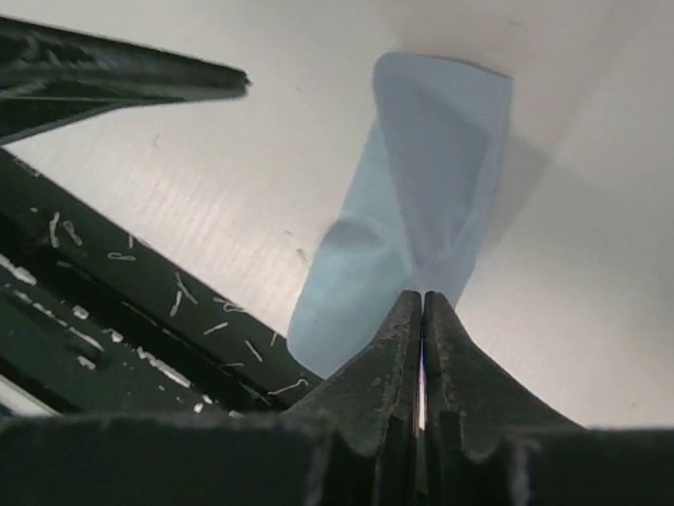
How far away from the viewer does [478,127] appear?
228 mm

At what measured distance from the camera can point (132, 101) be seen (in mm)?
126

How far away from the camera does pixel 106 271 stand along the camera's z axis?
0.287 metres

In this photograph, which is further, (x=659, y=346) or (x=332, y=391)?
(x=659, y=346)

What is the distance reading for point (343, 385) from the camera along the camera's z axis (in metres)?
0.090

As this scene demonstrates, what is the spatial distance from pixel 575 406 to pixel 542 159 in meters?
0.103

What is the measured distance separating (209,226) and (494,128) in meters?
0.123

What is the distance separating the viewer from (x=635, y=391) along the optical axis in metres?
0.234

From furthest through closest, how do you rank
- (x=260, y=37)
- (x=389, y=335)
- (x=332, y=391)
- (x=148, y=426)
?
1. (x=260, y=37)
2. (x=389, y=335)
3. (x=332, y=391)
4. (x=148, y=426)

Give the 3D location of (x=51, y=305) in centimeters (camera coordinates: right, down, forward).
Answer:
(-12.1, 2.2, 28.0)

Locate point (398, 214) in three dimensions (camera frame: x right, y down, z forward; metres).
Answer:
(0.025, -0.016, 0.242)

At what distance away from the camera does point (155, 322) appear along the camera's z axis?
0.288 m

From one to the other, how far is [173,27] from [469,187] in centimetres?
13.4

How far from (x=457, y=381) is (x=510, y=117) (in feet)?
0.534

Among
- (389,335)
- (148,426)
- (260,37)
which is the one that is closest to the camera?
(148,426)

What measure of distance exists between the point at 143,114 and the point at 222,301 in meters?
0.086

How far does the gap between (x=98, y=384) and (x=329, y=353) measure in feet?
0.338

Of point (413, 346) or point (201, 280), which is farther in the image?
point (201, 280)

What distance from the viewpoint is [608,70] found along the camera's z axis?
21.5 cm

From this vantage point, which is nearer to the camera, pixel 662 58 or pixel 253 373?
pixel 662 58

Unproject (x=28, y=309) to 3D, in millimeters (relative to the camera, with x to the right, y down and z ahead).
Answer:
(-131, 24, 283)

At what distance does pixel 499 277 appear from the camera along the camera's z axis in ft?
0.781

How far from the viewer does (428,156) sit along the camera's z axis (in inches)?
9.24
